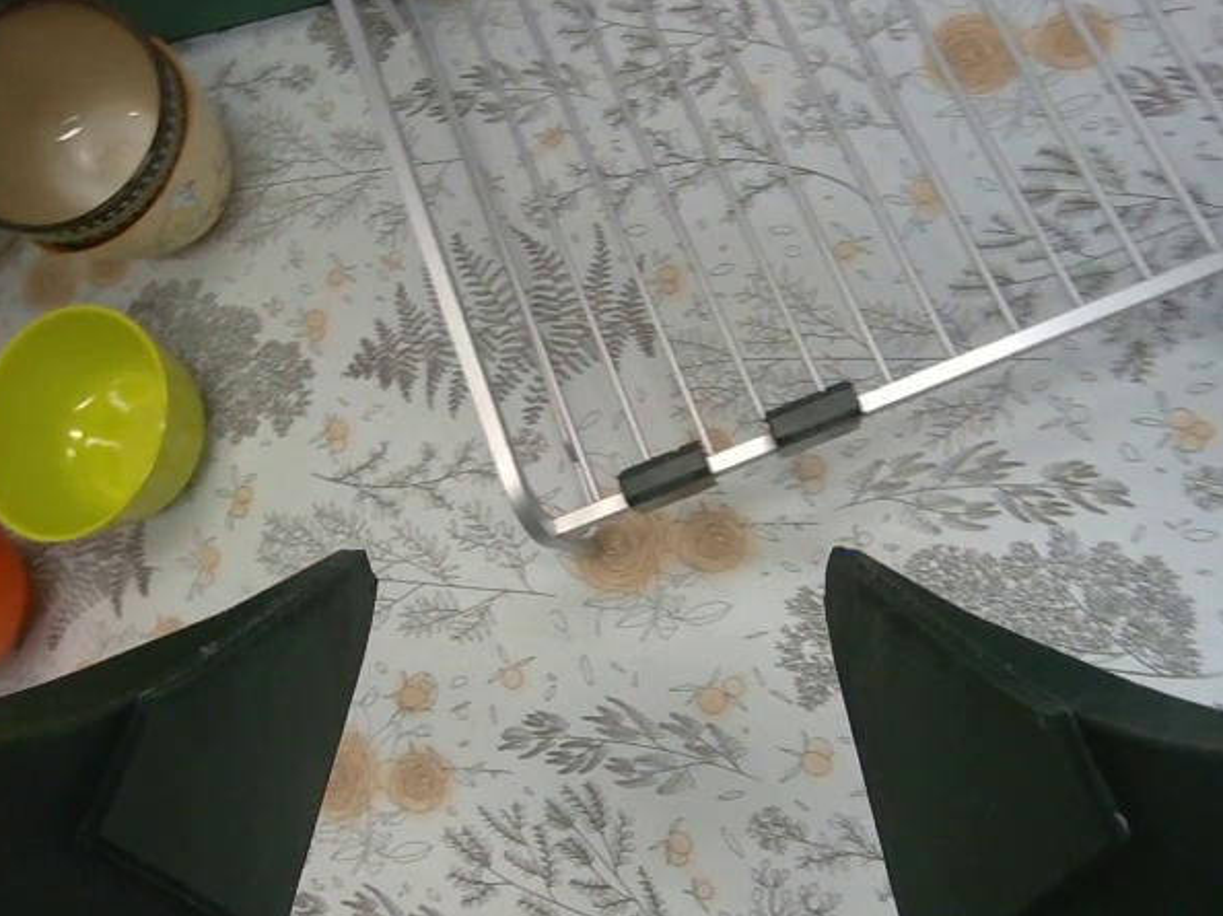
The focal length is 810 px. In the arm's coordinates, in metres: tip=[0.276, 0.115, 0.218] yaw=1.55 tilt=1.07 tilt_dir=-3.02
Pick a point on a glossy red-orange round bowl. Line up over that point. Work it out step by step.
Glossy red-orange round bowl: pixel (1, 585)
Going straight down, the gripper lands at: (722, 594)
Offset right in the image: about -0.336 m
Offset up in the image: about 0.004 m
Image right, in the arm's axes = (cos(yaw), sin(yaw)) = (cos(1.55), sin(1.55)) = (0.021, 1.000)
Image up, in the arm's axes = (-sin(yaw), cos(yaw)) = (-1.000, 0.021)
Move = offset right * image right + offset up * image up = -0.336 * (0.021, 1.000) + 0.004 * (-1.000, 0.021) = (-0.011, -0.336) m
New position = tip + move = (0.276, 0.115) + (-0.011, -0.336) = (0.265, -0.221) m
Distance to move = sqrt((-0.011)^2 + (-0.336)^2) = 0.336 m
Lined up already (within 0.02 m)? 0.336 >= 0.02, so no
